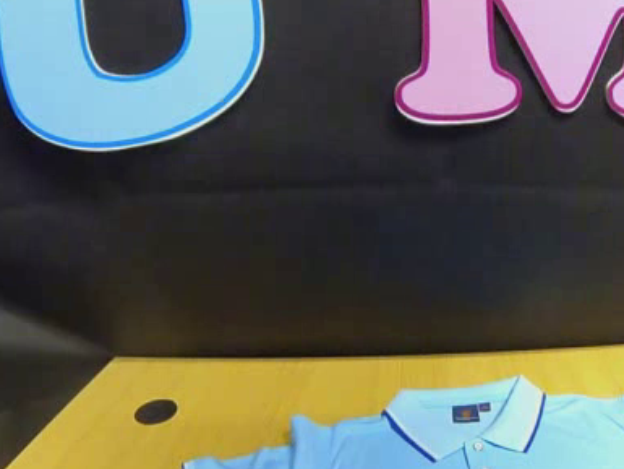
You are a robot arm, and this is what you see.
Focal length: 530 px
<question>Which is at less depth: the spot at pixel (234, 88) or the spot at pixel (310, 266)?
A. the spot at pixel (310, 266)
B. the spot at pixel (234, 88)</question>
<answer>B. the spot at pixel (234, 88)</answer>
<question>how far apart the spot at pixel (310, 266) and the spot at pixel (514, 380)
A. 26.9 cm
B. 13.8 cm</question>
<answer>A. 26.9 cm</answer>
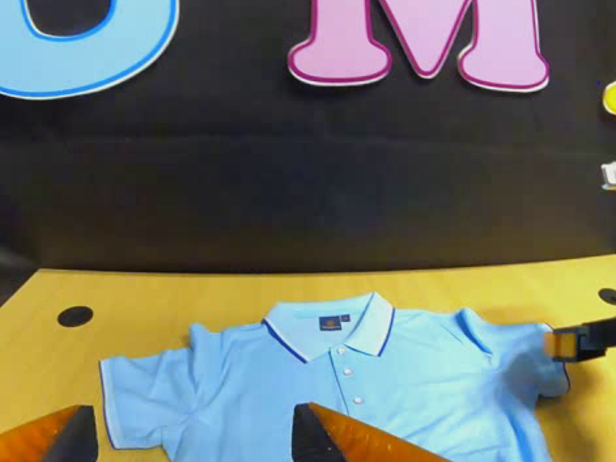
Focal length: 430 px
<question>Which is at less depth: the spot at pixel (475, 321) or the spot at pixel (352, 390)?
A. the spot at pixel (475, 321)
B. the spot at pixel (352, 390)</question>
<answer>B. the spot at pixel (352, 390)</answer>
<question>how far apart the spot at pixel (352, 390) and the spot at pixel (356, 135)
A. 16.4 cm
B. 32.5 cm</question>
<answer>B. 32.5 cm</answer>
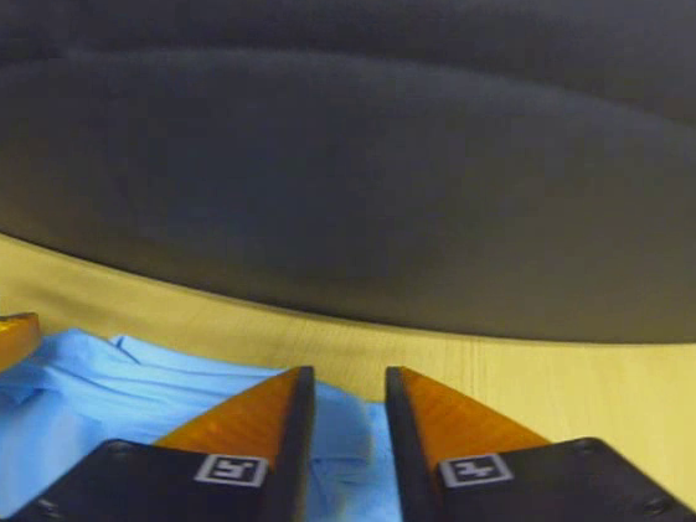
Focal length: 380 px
<question>Which is at less depth: the spot at pixel (293, 201) or the spot at pixel (597, 329)?
A. the spot at pixel (293, 201)
B. the spot at pixel (597, 329)</question>
<answer>A. the spot at pixel (293, 201)</answer>
<question>how far apart the spot at pixel (80, 366) and the spot at pixel (293, 201)
A. 49.9 cm
B. 24.0 cm</question>
<answer>B. 24.0 cm</answer>
